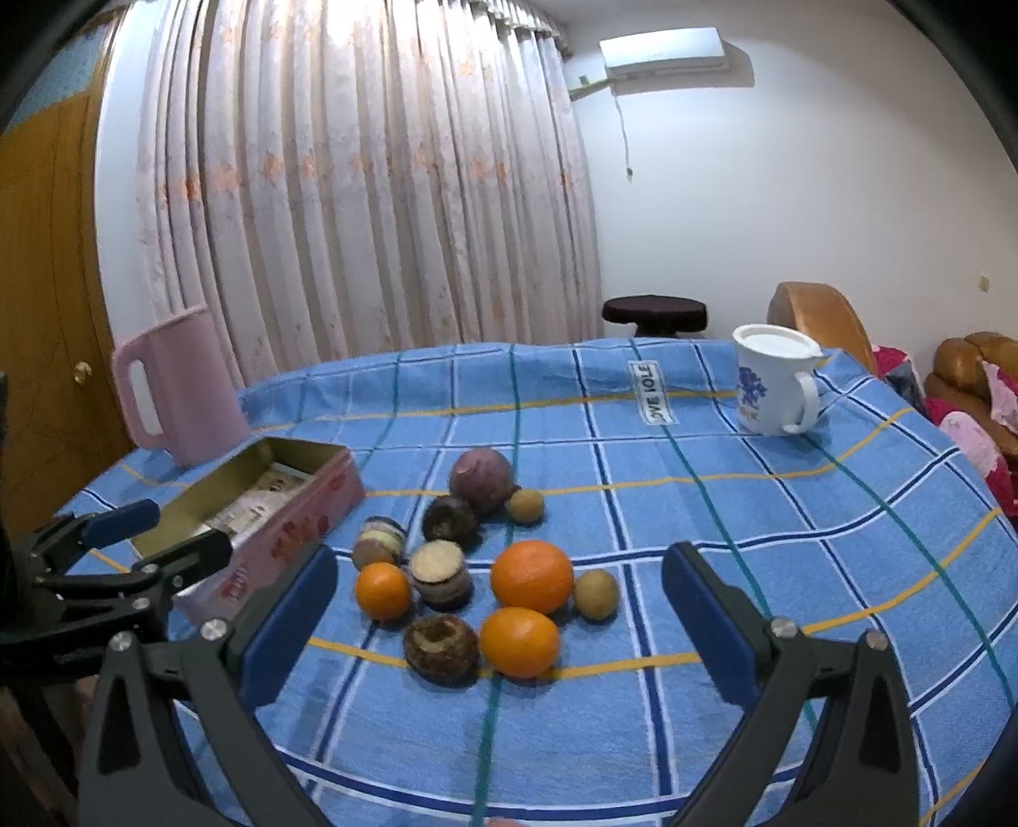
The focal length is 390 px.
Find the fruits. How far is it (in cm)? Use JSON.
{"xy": [532, 584], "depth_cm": 19.2}
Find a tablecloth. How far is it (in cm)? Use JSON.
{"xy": [828, 509], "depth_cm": 21.9}
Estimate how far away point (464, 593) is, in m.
0.22
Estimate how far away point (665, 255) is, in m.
2.19
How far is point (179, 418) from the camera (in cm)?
40.9
